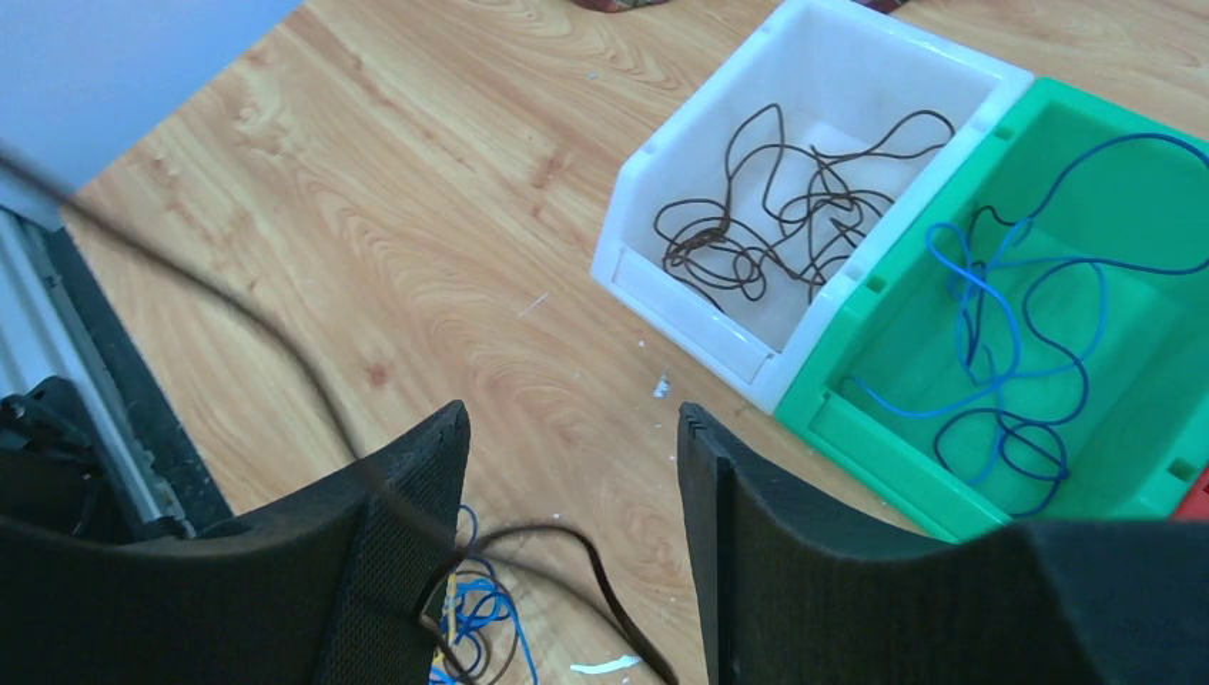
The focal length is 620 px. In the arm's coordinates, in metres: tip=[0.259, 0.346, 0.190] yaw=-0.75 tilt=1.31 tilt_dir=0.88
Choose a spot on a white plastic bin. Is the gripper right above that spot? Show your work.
White plastic bin: at (850, 67)
Where the gripper would land: (660, 524)
Error right in the picture ≈ 0.115 m
Error up in the picture ≈ 0.220 m
Picture right, in the arm's axes = (cos(yaw), sin(yaw)) = (cos(-0.75), sin(-0.75)) = (0.732, -0.682)
Picture up, in the arm's axes = (-sin(yaw), cos(yaw)) = (0.682, 0.732)
Move = error right × picture right + error up × picture up = 0.115 × (0.732, -0.682) + 0.220 × (0.682, 0.732) = (0.234, 0.083) m
Target = tip + move = (0.259, 0.346) + (0.234, 0.083) = (0.493, 0.429) m
Distance to move = √(0.234² + 0.083²) = 0.248 m
Lined up (within 0.02 m)? 0.248 ≥ 0.02, so no
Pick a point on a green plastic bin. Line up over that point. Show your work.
Green plastic bin: at (1127, 214)
Where the gripper would land: (660, 524)
Error right in the picture ≈ 0.217 m
Error up in the picture ≈ 0.120 m
Picture right, in the arm's axes = (cos(yaw), sin(yaw)) = (cos(-0.75), sin(-0.75)) = (0.732, -0.682)
Picture up, in the arm's axes = (-sin(yaw), cos(yaw)) = (0.682, 0.732)
Move = error right × picture right + error up × picture up = 0.217 × (0.732, -0.682) + 0.120 × (0.682, 0.732) = (0.241, -0.060) m
Target = tip + move = (0.259, 0.346) + (0.241, -0.060) = (0.500, 0.286) m
Distance to move = √(0.241² + (-0.060)²) = 0.248 m
Lined up already (within 0.02 m)? 0.248 ≥ 0.02, so no
